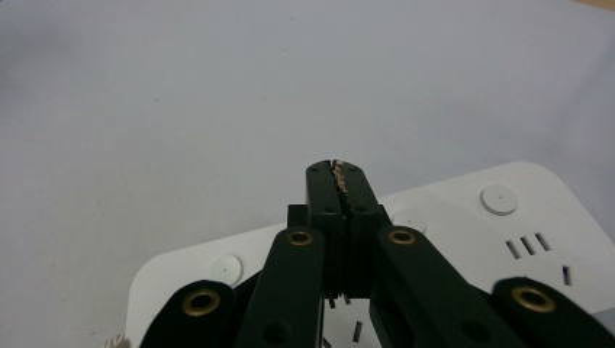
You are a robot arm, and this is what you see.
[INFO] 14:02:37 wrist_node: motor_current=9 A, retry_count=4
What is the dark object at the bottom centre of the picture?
It is a black, jointed robotic gripper.

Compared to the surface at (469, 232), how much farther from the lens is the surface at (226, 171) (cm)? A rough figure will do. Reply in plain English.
The range offset of the surface at (226, 171) beyond the surface at (469, 232) is 7 cm.

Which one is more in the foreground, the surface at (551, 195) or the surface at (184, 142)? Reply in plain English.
Of the surface at (184, 142) and the surface at (551, 195), the one nearer the lens is the surface at (551, 195).

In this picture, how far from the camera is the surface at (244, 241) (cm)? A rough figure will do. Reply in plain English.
The surface at (244, 241) lies at roughly 15 cm from the camera.

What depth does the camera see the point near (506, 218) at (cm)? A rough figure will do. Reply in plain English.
From where the picture was taken, the point near (506, 218) is about 14 cm away.

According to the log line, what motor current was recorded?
The recorded motor current was 9 A.

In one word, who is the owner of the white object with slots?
Unknown

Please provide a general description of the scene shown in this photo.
A black, jointed gripper with brass-coloured rings at its joints extends into view from the bottom of the picture. Beneath it lies a white, flat object with rounded corners, raised discs and narrow slots. The surrounding surface is plain and pale grey.

